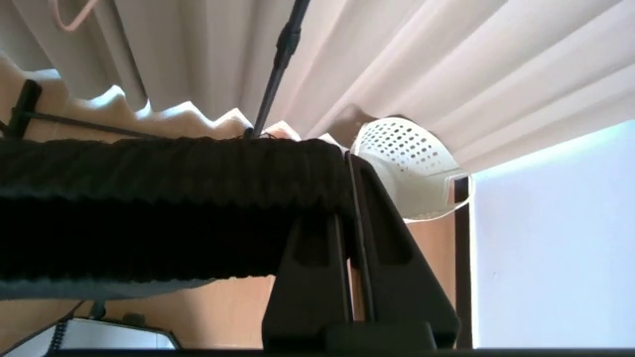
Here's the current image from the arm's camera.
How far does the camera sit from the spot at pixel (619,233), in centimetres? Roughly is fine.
92
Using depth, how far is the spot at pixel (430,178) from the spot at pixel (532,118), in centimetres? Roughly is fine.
41
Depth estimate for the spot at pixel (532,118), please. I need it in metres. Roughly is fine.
1.01
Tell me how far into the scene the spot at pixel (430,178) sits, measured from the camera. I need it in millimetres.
1306
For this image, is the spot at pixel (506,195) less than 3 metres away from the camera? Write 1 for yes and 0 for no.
1
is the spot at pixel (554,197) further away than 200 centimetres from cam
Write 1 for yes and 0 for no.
0
